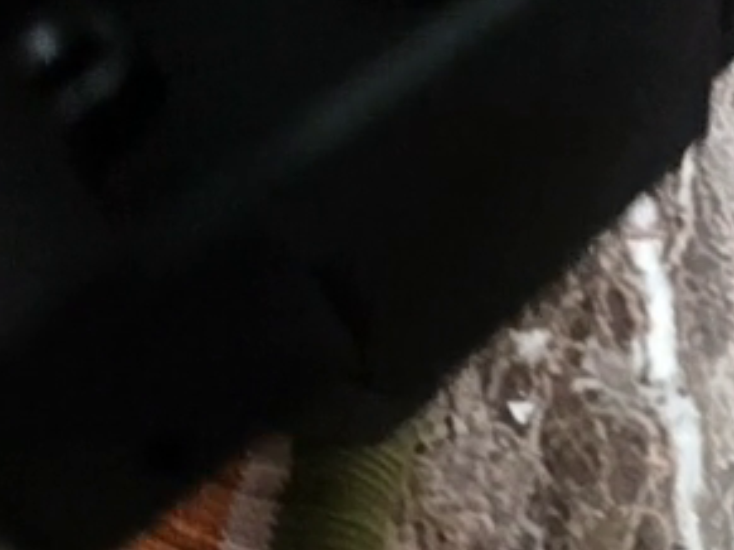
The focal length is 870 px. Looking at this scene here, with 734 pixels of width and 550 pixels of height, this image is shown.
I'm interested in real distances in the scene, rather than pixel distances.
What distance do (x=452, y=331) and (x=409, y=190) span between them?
0.42 inches

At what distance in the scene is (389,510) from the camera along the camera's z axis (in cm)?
13.6

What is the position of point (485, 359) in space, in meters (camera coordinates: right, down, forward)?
(0.020, 0.014, 0.146)

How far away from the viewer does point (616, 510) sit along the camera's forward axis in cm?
13.6

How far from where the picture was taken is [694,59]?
0.043 meters

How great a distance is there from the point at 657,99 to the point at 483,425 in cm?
10.7

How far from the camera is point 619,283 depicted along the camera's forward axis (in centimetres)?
14.1

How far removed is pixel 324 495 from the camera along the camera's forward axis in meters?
0.123

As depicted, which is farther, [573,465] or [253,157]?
[573,465]

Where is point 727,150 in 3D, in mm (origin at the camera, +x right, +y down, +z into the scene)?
(62, -21, 139)

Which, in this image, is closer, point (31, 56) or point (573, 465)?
point (31, 56)

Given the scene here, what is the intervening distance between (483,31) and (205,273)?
1.4 cm

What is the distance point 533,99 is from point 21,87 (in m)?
0.022

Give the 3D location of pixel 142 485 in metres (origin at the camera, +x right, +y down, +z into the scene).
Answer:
(-0.009, 0.008, 0.033)

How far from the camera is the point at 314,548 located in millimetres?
120

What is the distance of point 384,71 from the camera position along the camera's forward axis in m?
0.031

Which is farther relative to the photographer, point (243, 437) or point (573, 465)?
point (573, 465)

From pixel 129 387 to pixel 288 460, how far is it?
96 millimetres

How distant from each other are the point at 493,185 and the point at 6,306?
21 mm

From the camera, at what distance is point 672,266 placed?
0.139 metres

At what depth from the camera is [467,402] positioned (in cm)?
14.5
